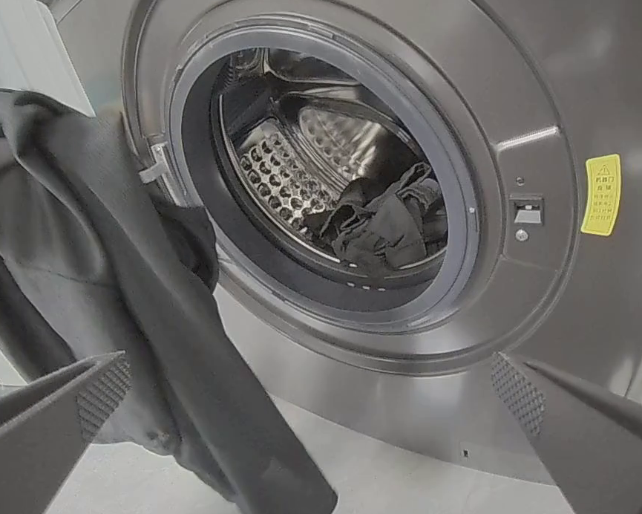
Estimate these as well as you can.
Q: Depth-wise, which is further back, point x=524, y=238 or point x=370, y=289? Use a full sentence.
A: In this photo, of point x=524, y=238 and point x=370, y=289, the more distant one is point x=370, y=289.
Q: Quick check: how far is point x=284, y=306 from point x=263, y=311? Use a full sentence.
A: In the real scene, point x=284, y=306 and point x=263, y=311 are separated by 0.049m, point to point.
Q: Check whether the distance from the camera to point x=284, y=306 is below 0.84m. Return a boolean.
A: true
